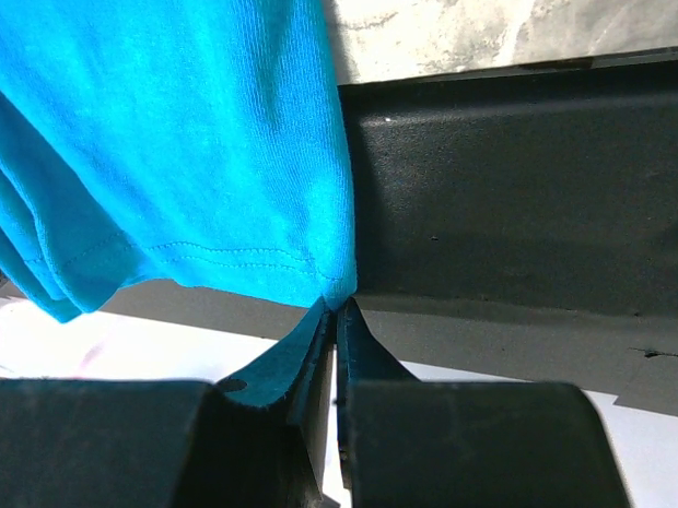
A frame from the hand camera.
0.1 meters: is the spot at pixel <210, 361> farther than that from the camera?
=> yes
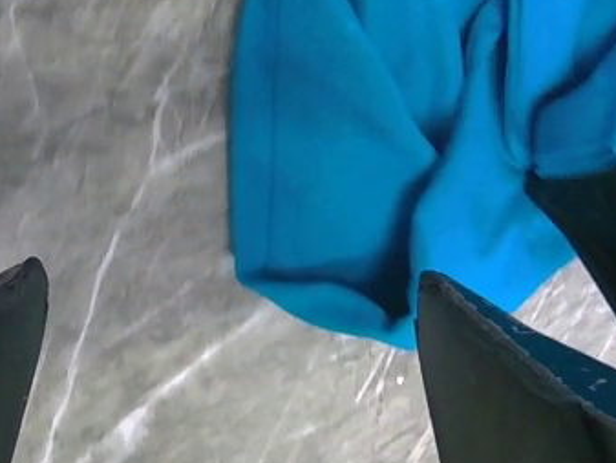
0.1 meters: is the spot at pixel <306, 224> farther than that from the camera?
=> yes
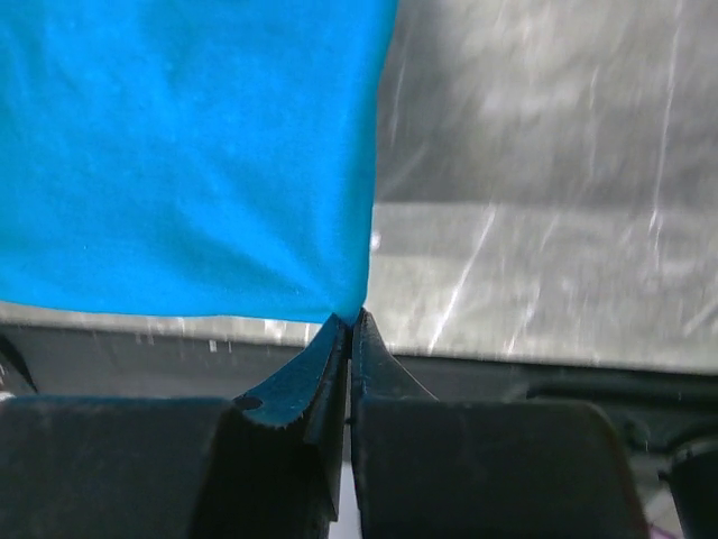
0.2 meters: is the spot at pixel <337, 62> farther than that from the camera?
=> no
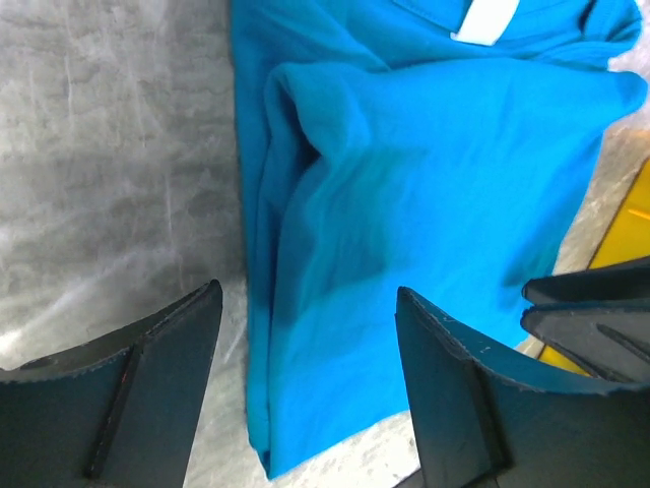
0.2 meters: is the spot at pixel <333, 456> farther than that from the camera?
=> yes
